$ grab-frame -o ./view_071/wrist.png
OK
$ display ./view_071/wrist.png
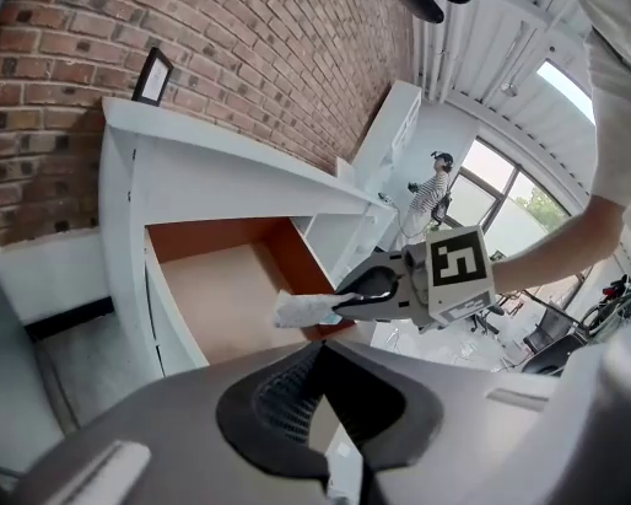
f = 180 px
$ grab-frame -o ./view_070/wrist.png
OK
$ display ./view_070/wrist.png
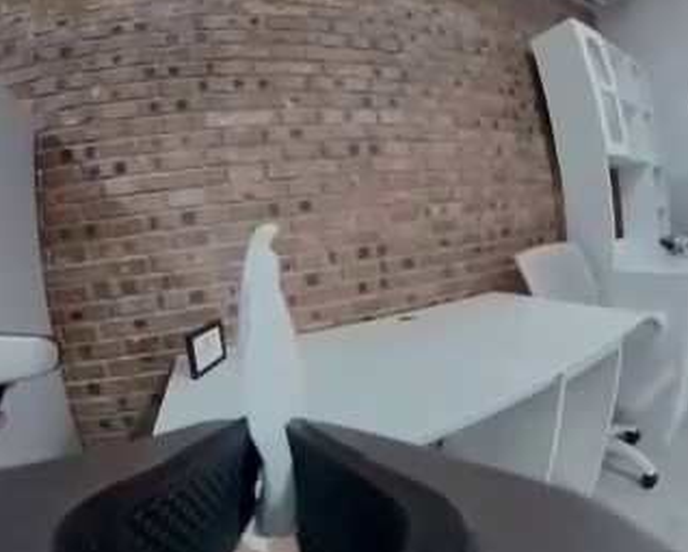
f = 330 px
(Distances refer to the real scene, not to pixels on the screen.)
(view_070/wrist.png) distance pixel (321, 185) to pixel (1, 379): 1005mm
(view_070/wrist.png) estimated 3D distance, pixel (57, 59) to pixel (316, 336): 1225mm
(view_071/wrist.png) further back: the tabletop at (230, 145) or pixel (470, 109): Pixel (470, 109)
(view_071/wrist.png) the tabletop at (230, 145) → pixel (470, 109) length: 3702mm
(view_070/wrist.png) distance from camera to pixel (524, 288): 1524mm
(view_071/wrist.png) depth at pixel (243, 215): 215mm
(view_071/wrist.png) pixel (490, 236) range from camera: 2516mm
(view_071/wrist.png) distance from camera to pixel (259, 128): 751mm
